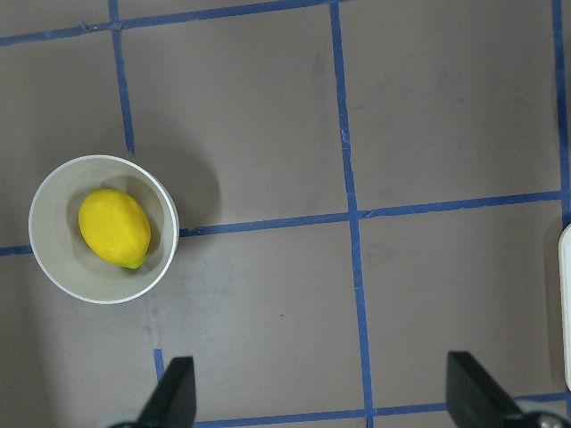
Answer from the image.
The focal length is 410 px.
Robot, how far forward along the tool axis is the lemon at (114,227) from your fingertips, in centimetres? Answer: 27.0 cm
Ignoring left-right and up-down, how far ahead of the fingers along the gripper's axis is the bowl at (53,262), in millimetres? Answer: 267 mm
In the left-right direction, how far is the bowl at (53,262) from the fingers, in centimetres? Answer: left by 25.8 cm
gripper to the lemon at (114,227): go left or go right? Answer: left
